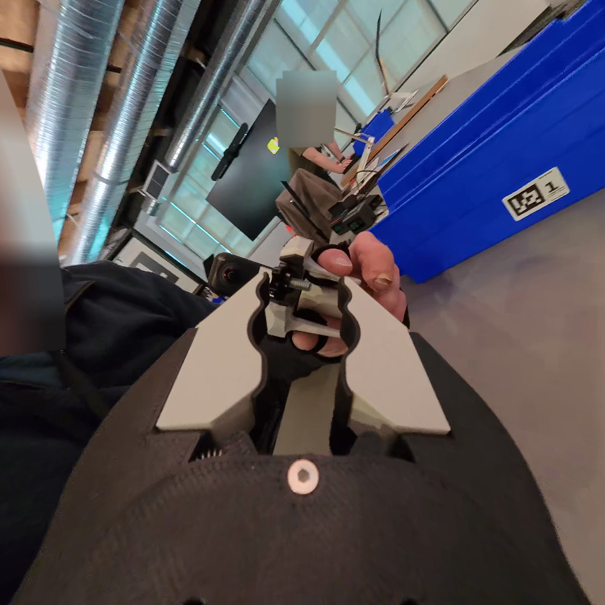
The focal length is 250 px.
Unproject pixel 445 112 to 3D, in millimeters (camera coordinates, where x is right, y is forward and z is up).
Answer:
(509, 904, 676)

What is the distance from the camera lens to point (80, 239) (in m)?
3.893

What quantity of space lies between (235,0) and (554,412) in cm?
546.2

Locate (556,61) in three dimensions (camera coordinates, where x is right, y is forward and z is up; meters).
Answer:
(0.298, 0.297, 0.282)

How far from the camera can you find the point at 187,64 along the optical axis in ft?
12.557

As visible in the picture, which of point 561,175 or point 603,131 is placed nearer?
point 603,131

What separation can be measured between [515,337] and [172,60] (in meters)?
3.916

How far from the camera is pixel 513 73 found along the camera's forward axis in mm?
317

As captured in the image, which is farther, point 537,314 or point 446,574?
point 537,314

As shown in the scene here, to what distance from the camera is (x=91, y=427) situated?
0.867 feet

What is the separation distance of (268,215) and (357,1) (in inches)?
125.41

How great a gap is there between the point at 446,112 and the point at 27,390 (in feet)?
4.134

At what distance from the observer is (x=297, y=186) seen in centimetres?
201.7

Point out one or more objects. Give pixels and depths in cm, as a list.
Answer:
- grey table (507, 376): 17.7 cm
- blue bin (491, 180): 22.7 cm
- person (321, 160): 218.8 cm
- threaded metal stud (299, 284): 14.7 cm

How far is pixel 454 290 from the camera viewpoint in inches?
10.68

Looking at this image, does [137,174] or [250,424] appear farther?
[137,174]

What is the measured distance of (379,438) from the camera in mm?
59

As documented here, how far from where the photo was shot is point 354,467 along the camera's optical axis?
2.01 inches
